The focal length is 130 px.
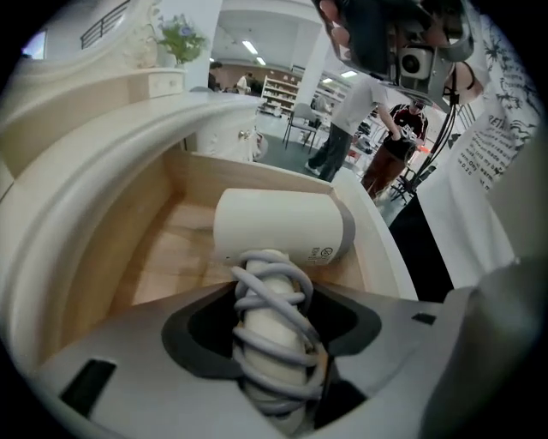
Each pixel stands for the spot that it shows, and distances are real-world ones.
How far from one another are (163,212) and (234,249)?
0.557 feet

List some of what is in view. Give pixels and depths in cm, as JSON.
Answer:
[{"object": "barrel", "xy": [278, 225], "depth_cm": 8.1}]

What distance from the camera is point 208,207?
0.635 ft

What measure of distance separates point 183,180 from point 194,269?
0.439ft

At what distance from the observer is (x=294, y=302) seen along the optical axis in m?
0.069

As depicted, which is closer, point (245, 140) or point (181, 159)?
point (181, 159)

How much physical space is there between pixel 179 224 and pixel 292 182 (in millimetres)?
172

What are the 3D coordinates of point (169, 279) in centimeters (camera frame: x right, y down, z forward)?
(-12.3, 7.2, 12.1)

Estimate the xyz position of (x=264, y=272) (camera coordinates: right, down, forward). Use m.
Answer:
(-0.006, 0.030, 0.069)

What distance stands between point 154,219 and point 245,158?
340 mm

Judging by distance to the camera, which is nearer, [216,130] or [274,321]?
[274,321]

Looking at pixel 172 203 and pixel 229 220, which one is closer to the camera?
pixel 229 220

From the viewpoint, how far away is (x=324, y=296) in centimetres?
6.5

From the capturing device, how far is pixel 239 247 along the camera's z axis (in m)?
0.084

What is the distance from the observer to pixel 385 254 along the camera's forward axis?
0.295 feet

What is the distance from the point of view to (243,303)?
0.216 feet

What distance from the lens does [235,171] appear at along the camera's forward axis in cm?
16.3

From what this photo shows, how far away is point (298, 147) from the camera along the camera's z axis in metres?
2.369
